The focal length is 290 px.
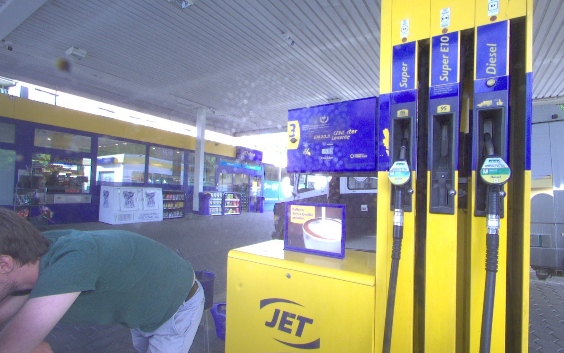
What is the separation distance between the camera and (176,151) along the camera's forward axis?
530 inches

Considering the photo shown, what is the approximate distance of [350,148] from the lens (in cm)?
126

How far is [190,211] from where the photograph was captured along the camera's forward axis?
13.1m

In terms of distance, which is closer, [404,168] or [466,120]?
[404,168]

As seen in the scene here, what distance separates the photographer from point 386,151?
1.20 m

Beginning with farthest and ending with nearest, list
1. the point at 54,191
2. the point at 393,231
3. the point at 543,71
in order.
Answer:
the point at 54,191
the point at 393,231
the point at 543,71

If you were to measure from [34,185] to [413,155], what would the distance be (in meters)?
9.48

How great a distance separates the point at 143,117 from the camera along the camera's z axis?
4963 cm

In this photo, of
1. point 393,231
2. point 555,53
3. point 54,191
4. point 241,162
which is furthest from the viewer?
point 241,162

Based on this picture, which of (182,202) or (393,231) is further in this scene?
(182,202)

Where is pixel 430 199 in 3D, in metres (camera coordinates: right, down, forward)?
(0.66, 0.07, 1.29)

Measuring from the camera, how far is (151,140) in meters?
11.3

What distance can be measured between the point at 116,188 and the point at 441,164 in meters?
10.3

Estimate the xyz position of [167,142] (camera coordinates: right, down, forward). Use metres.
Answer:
(-4.74, -1.56, 11.93)

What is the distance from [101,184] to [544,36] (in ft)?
37.4

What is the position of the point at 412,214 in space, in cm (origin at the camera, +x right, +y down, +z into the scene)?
(220, 52, 487)

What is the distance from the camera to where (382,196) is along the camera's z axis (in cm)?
143

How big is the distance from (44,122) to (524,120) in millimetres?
10936

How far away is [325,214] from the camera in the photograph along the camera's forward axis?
5347 millimetres

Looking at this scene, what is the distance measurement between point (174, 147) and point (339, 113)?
39.6ft

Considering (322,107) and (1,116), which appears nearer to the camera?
(322,107)

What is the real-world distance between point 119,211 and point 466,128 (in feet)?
34.0

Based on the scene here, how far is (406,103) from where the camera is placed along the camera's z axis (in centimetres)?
137
